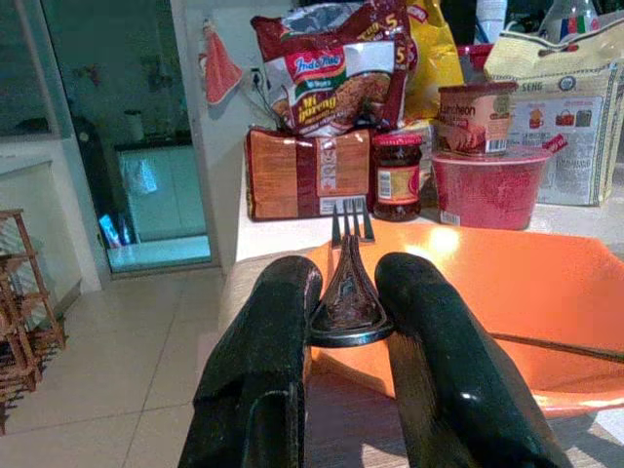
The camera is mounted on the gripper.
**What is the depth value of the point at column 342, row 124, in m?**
About 0.500 m.

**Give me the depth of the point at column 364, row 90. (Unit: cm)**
Around 48.2 cm.

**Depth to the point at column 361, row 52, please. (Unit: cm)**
The depth is 46.6 cm.

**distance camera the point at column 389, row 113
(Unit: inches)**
Roughly 19.7 in from the viewpoint.

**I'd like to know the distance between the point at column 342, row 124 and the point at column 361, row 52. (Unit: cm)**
Best guess: 8.6 cm.

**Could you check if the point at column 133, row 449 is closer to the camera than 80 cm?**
No.

